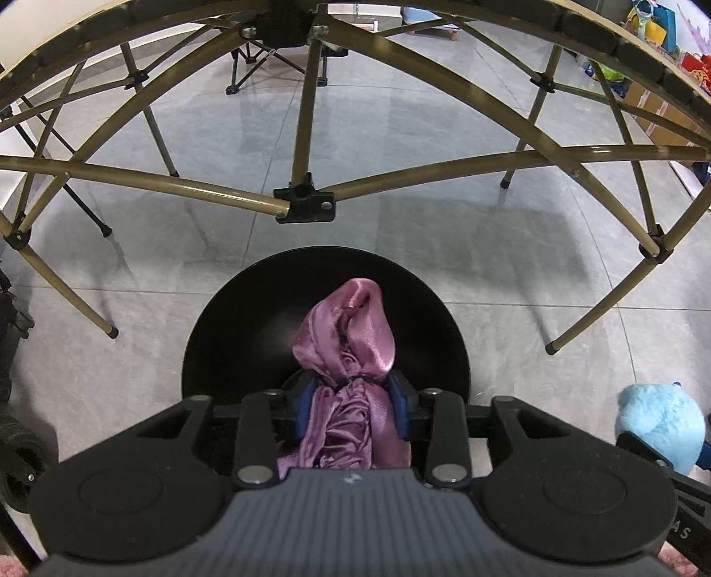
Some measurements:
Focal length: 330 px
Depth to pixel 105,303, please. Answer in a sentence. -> Pixel 105,303 appears at a camera distance of 21.4 inches.
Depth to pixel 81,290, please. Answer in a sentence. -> Pixel 81,290 appears at a camera distance of 21.9 inches.
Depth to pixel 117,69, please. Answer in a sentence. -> Pixel 117,69 appears at a camera distance of 49.4 inches.
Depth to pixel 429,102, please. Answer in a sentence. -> Pixel 429,102 appears at a camera distance of 35.7 inches.
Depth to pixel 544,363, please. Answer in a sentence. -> Pixel 544,363 appears at a camera distance of 20.4 inches.
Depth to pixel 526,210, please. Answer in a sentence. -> Pixel 526,210 appears at a camera distance of 27.3 inches.
